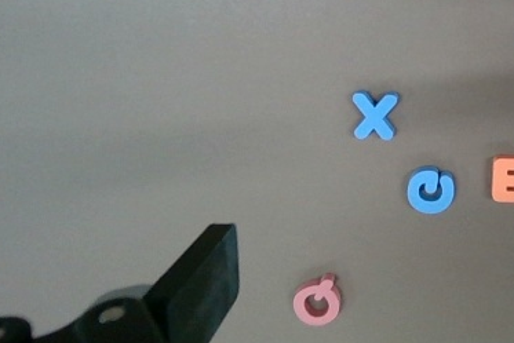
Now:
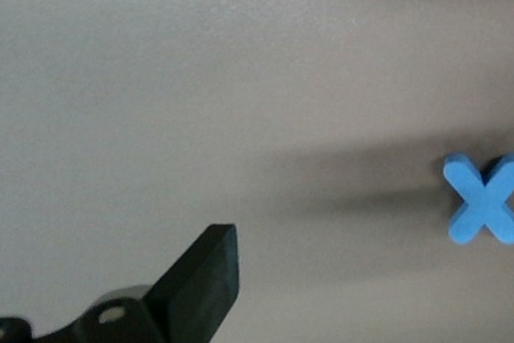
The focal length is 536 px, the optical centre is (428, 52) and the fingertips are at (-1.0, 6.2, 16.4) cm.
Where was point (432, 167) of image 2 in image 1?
[348, 96]
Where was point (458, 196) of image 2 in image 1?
[361, 113]
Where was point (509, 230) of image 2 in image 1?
[386, 133]
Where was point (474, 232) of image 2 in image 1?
[368, 132]
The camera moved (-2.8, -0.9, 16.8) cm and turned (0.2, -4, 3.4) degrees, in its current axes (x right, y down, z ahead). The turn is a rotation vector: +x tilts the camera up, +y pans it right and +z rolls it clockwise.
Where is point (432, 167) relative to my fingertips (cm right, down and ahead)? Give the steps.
In image 1: (348, 96)
Lens distortion: small
Corrected for the turn = (348, 96) rotated by (-0.2, 4, -3.4) degrees = (389, 101)
Disparity in y = 101 - 167 = -66 px
Pixels from centre = 101 - 52 = 49 px
Depth = (focal length * move down - pixels from centre * move ahead) / disparity = (536 * (-0.9) - 49 * 16.8) / (-66) = (-482.4 - 823.2) / (-66) = -1305.6 / (-66) = 19.8 cm
Right of the camera = (x - centre x) * depth / focal length = (432 - 428) * 19.8 / 536 = 0.1 cm
Down from the camera = (y - centre y) * depth / focal length = (167 - 52) * 19.8 / 536 = 4.2 cm
From the fingertips = (right, down, depth) - fingertips = (0.1, 4.2, 19.8) - (-1.0, 6.2, 16.4) = (1.1, -2.0, 3.4) cm
Would the fingertips close on that exact spot? no
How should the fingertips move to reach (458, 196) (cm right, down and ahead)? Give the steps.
In image 1: (361, 113)
Lens distortion: small
Corrected for the turn = (361, 113) rotated by (-0.2, 4, -3.4) degrees = (402, 117)
Disparity in y = 117 - 196 = -79 px
Pixels from centre = 117 - 52 = 65 px
Depth = (focal length * move down - pixels from centre * move ahead) / disparity = (536 * (-0.9) - 65 * 16.8) / (-79) = (-482.4 - 1092) / (-79) = -1574.4 / (-79) = 19.9 cm
Right of the camera = (x - centre x) * depth / focal length = (458 - 428) * 19.9 / 536 = 1.1 cm
Down from the camera = (y - centre y) * depth / focal length = (196 - 52) * 19.9 / 536 = 5.3 cm
From the fingertips = (right, down, depth) - fingertips = (1.1, 5.3, 19.9) - (-1.0, 6.2, 16.4) = (2.1, -0.9, 3.5) cm
Would the fingertips close on that exact spot? no
